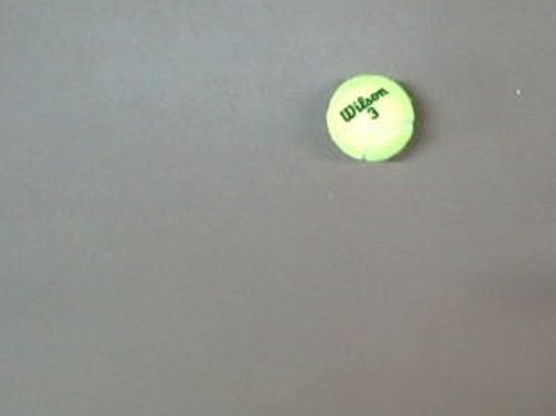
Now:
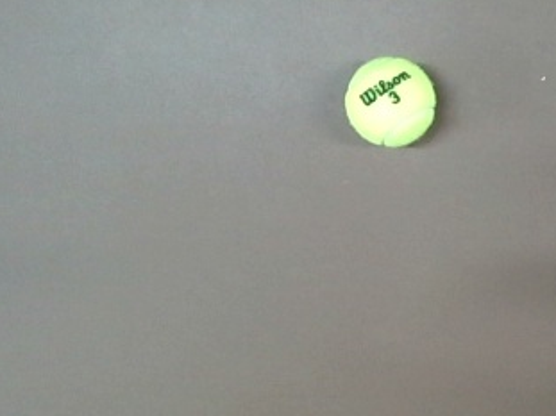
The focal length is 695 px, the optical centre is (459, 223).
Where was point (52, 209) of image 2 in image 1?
[46, 231]
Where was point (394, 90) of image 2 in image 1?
[372, 106]
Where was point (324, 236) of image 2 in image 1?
[311, 250]
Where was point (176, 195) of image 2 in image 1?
[166, 214]
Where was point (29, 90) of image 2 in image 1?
[23, 115]
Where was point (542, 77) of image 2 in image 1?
[517, 91]
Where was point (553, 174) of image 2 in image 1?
[531, 184]
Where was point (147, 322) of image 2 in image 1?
[140, 338]
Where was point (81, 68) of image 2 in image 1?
[73, 94]
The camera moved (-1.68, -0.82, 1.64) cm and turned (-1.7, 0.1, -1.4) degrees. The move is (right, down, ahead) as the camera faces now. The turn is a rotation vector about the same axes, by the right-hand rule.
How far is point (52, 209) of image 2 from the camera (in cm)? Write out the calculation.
Match in image 1: (46, 231)
Lens distortion: small
Without the rotation = (46, 231) rotated by (1.7, -0.1, 1.4) degrees = (44, 200)
Disparity in y = 200 - 209 = -9 px, too small to triangulate
Depth by eye ≈ 59.1 cm
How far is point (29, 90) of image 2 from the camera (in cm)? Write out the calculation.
Match in image 1: (23, 115)
Lens distortion: too large to triangulate
Depth by eye ≈ 57.2 cm
